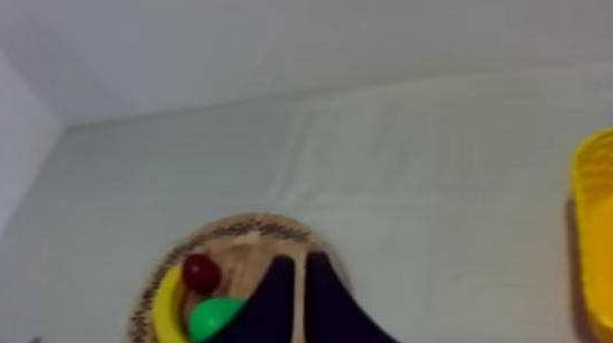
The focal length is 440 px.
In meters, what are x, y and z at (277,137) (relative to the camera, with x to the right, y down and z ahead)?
(-0.044, -0.051, 0.672)

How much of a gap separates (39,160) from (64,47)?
298 millimetres

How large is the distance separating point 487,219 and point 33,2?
84.8 centimetres

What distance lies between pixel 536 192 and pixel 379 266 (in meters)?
0.20

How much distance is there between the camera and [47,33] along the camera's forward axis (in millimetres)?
742

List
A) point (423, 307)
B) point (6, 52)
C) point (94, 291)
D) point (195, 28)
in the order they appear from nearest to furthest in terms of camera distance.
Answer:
point (423, 307)
point (94, 291)
point (195, 28)
point (6, 52)

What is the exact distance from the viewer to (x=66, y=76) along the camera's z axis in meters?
0.83

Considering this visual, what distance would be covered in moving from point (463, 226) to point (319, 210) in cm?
18.2

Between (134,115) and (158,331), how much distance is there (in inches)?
21.03

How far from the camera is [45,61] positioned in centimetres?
80.5

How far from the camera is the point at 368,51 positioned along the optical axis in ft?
2.13

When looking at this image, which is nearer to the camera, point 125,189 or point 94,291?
point 94,291

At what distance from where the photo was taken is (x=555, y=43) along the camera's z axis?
549mm

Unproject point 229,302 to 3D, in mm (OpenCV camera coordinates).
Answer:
(-84, 143, 464)

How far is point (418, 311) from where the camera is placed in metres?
0.43

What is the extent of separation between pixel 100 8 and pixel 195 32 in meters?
0.19

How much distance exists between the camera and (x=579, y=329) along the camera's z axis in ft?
1.14

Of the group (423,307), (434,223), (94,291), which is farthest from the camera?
(94,291)

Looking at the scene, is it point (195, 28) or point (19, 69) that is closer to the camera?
point (195, 28)

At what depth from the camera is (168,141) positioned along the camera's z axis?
2.534 feet

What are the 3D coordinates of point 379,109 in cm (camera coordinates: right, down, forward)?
(10.7, -9.0, 63.6)

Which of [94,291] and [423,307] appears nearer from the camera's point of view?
[423,307]

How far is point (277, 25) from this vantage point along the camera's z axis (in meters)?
0.65
